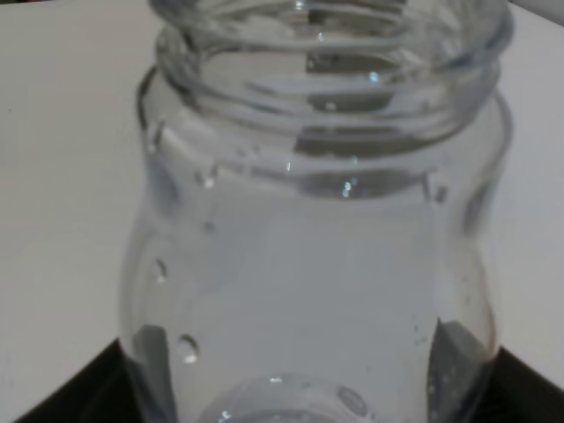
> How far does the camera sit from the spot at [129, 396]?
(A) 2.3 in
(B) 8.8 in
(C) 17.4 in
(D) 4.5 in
D
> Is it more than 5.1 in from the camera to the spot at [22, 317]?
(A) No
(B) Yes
B
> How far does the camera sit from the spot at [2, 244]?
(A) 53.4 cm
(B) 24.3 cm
B
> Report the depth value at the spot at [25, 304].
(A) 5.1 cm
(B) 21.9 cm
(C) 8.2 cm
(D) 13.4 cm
B
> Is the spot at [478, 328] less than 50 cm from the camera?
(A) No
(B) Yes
B
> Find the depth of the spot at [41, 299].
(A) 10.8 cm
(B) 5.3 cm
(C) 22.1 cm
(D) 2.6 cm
C
